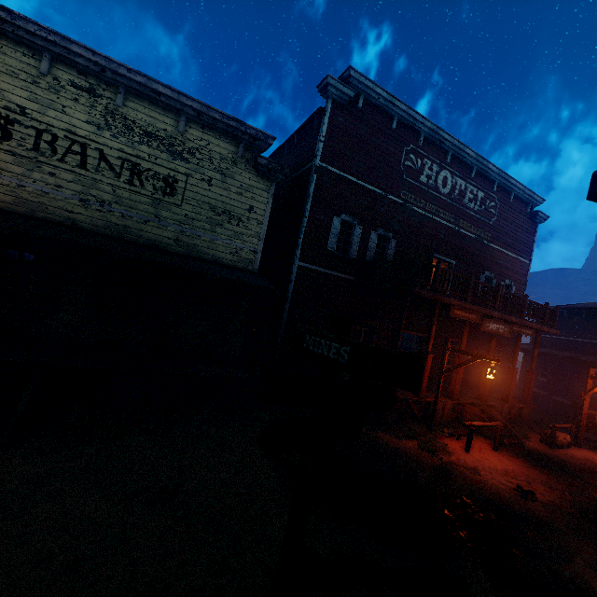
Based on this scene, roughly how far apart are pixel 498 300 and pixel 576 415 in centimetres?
723

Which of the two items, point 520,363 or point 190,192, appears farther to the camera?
point 520,363

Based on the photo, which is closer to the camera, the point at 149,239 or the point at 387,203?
the point at 149,239

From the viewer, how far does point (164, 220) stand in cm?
929

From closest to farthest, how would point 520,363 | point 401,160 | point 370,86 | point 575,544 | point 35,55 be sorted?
point 575,544 < point 35,55 < point 370,86 < point 401,160 < point 520,363

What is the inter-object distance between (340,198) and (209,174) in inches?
205

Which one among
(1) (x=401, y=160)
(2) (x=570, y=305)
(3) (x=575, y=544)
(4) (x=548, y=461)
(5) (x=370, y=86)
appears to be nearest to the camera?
(3) (x=575, y=544)

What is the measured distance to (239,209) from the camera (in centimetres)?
1030

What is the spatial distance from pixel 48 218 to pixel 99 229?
3.81 feet

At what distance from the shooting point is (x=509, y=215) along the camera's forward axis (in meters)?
17.5

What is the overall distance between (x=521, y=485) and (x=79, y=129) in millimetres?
15248

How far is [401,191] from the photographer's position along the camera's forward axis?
44.8 ft

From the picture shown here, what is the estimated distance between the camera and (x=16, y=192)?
7699 millimetres

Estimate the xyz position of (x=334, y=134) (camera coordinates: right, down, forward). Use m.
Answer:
(1.43, -6.51, 11.88)

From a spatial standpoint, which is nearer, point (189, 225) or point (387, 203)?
point (189, 225)

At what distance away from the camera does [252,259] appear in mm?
10617

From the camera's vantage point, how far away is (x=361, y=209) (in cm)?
1271

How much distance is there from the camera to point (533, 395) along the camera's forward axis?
67.1 ft

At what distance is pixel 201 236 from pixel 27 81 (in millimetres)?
5565

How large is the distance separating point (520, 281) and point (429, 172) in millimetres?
9921

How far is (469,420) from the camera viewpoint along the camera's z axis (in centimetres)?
1183

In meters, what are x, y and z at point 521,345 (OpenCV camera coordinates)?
(17.26, 3.64, 23.06)

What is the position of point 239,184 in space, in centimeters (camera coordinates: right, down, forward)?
(-203, -392, 1023)
